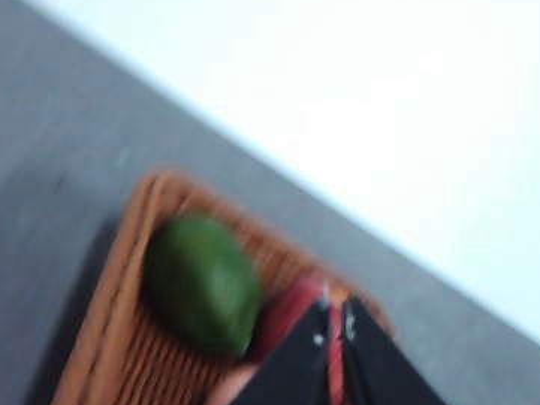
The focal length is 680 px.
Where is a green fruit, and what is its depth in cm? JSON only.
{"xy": [198, 271], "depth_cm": 36.7}
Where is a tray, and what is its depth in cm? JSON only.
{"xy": [132, 386], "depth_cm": 33.1}
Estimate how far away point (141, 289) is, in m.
0.381
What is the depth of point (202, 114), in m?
0.752
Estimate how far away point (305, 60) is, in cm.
74.2
